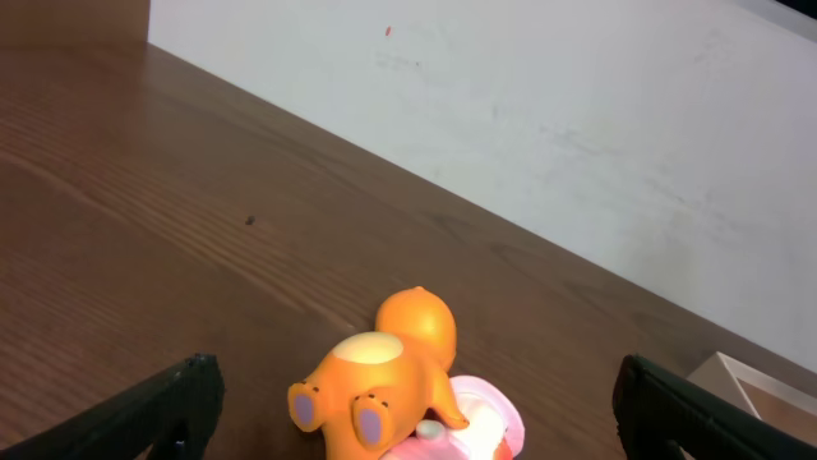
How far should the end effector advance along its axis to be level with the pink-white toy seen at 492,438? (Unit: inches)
3.5 inches
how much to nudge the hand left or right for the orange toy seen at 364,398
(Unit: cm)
Left: 2.3 centimeters
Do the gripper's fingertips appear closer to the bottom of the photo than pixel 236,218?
Yes
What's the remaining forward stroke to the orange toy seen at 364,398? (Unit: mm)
76 millimeters
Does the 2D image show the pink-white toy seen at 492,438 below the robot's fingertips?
Yes
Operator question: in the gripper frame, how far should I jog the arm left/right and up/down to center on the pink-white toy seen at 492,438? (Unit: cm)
Right: 4.6 centimeters / down: 13.8 centimeters
